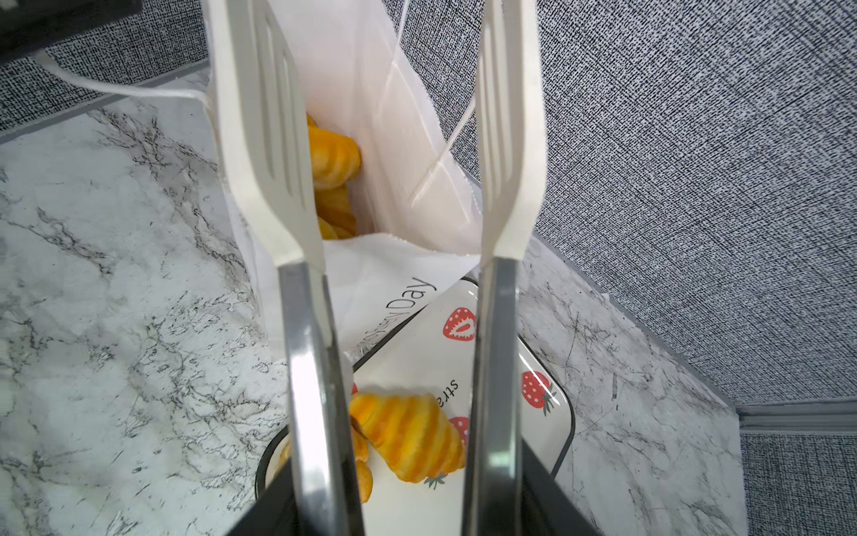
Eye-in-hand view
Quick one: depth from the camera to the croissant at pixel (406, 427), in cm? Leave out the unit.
32
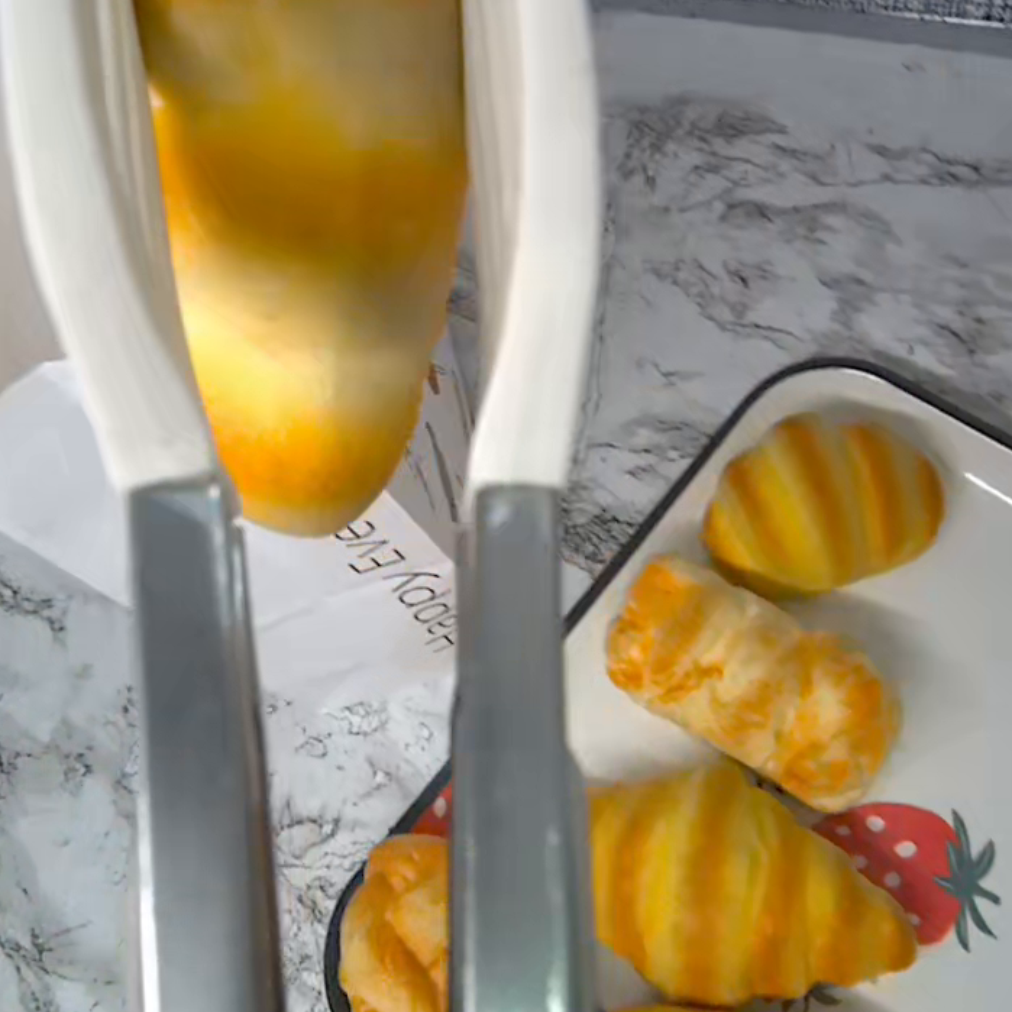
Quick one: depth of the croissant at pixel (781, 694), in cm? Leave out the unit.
36
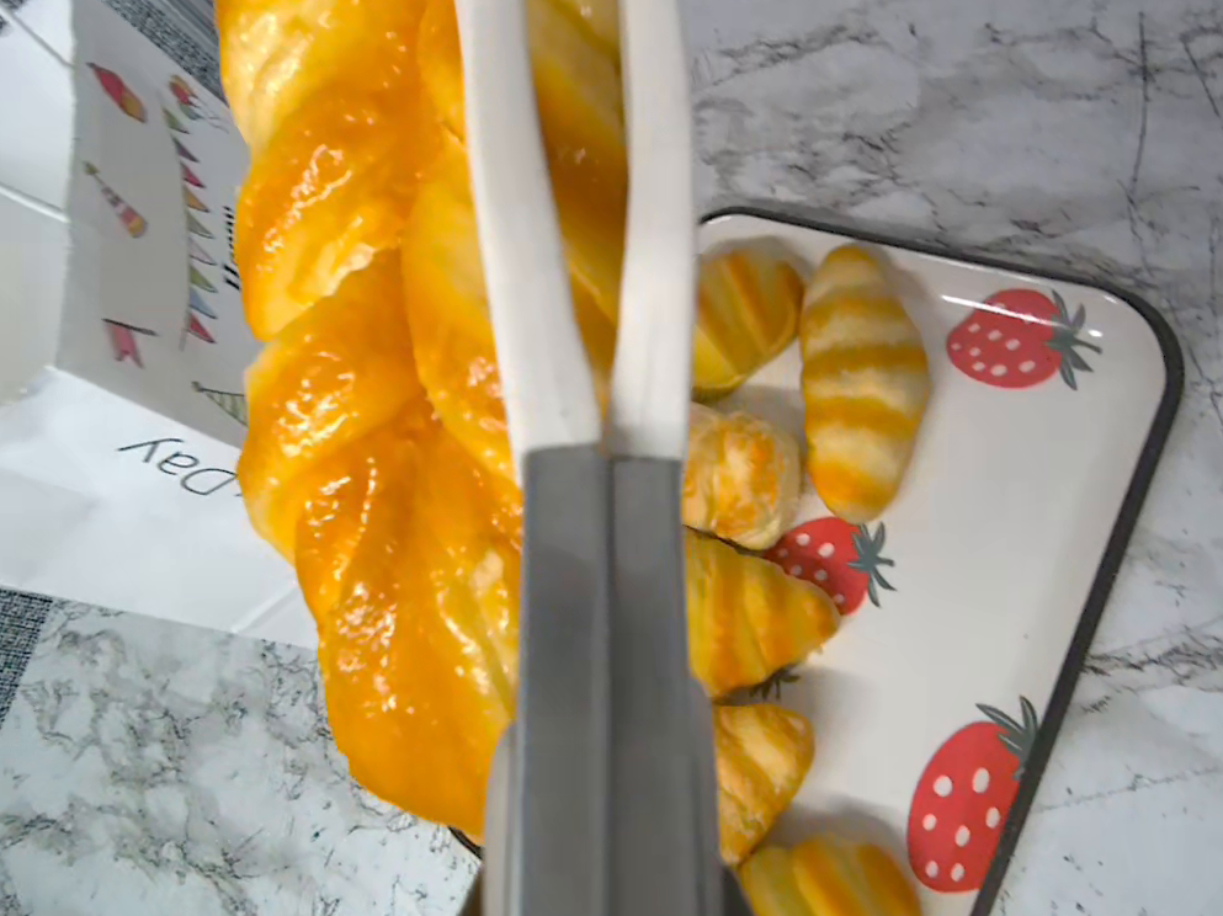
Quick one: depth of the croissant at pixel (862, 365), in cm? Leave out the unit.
39
